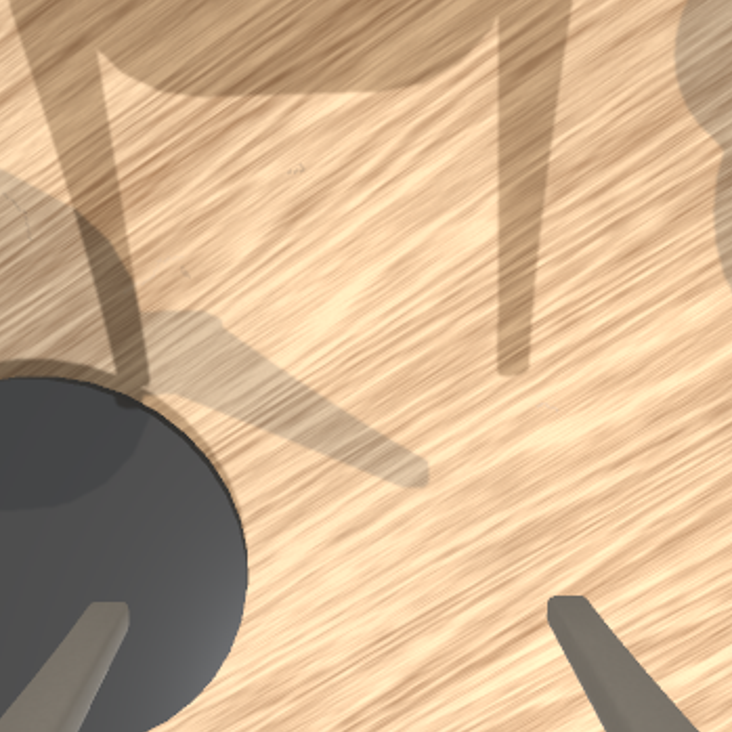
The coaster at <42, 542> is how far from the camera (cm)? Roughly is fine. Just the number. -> 16
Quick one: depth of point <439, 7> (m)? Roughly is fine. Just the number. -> 0.14
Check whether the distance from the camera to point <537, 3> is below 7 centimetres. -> no
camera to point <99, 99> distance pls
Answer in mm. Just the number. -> 143
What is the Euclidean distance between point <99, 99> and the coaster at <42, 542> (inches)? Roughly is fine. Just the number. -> 4
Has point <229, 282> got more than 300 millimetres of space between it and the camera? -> no
